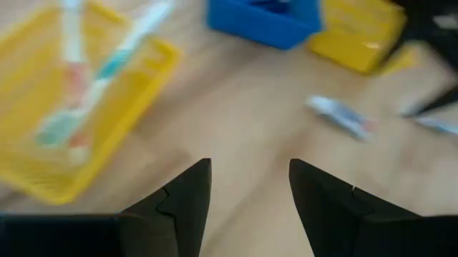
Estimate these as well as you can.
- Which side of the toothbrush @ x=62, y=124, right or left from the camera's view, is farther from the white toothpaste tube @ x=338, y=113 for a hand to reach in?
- Left.
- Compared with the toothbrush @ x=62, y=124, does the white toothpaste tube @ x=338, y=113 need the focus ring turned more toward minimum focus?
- No.
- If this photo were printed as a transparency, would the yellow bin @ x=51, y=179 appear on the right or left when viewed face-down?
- Right.
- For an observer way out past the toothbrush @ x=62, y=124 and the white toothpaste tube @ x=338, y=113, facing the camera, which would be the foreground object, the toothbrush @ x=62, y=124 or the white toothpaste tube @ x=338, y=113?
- The white toothpaste tube.
